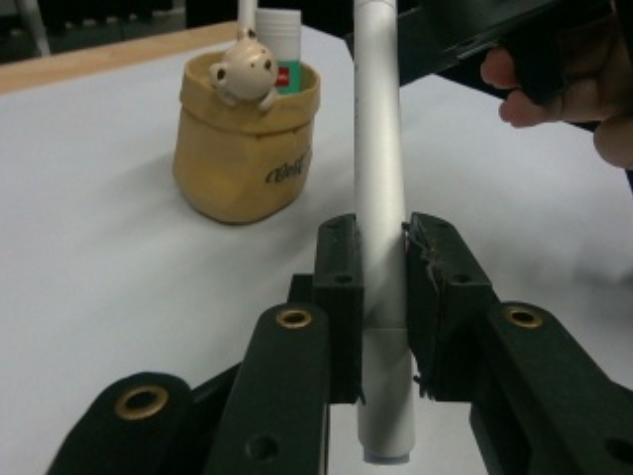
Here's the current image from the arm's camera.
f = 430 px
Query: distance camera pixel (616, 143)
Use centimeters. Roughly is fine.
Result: around 17 cm
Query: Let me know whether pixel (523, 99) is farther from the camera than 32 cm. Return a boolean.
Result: false
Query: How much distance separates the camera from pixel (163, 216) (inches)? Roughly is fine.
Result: around 10 in
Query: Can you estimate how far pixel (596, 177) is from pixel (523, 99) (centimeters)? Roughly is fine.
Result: around 25 cm
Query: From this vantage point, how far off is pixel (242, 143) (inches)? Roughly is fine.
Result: around 9 in
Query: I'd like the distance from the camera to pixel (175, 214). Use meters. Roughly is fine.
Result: around 0.26 m
